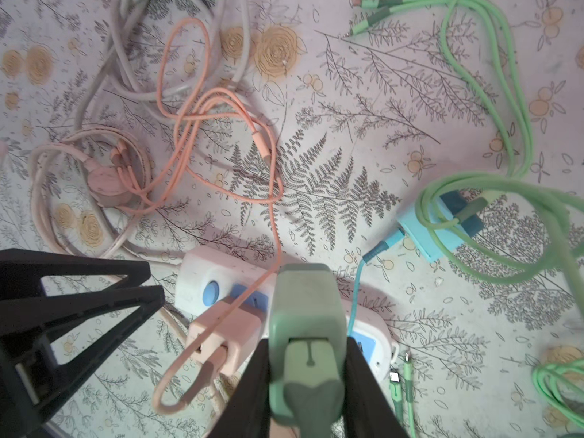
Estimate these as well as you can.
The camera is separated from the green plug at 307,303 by 8 cm.
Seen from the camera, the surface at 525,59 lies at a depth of 17 cm.
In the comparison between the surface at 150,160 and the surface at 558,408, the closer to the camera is the surface at 558,408.
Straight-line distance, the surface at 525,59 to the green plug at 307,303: 24 cm.
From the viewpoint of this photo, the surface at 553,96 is 17 cm away.
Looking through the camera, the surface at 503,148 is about 18 cm away.
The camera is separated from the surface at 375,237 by 21 cm.
